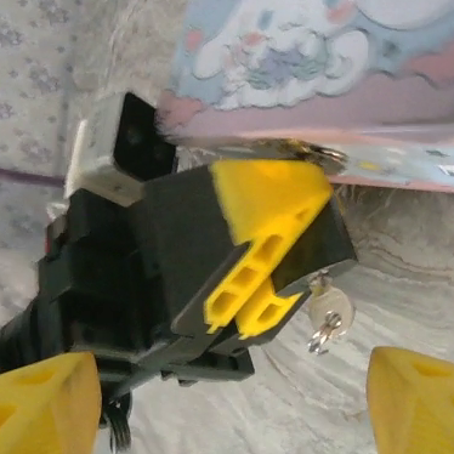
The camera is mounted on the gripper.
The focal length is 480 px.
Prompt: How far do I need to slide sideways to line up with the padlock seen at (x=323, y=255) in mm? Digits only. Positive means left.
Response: -31

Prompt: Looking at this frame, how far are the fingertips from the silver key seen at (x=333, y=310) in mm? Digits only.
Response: 71

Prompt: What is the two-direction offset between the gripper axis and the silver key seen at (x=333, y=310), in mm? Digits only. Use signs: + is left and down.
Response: -34, 29

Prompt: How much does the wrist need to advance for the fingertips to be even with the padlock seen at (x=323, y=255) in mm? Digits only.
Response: 67

